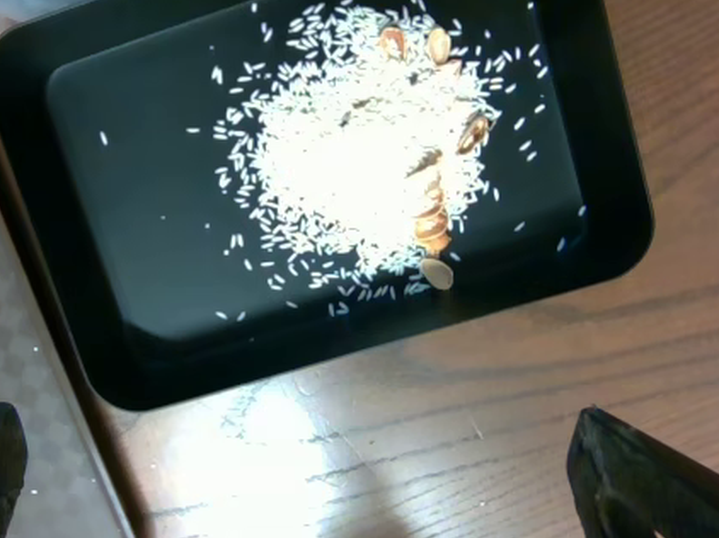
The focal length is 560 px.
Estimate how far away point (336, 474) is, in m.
0.310
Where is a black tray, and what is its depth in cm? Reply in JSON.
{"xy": [99, 68], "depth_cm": 28.3}
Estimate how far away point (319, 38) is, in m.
0.277
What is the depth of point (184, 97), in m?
0.284
